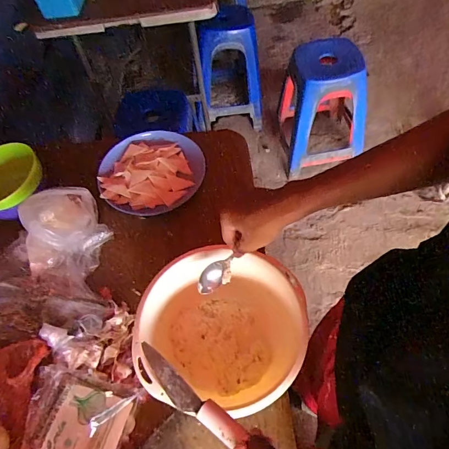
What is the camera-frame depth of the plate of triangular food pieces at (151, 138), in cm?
78.6
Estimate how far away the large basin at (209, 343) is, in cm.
56.6
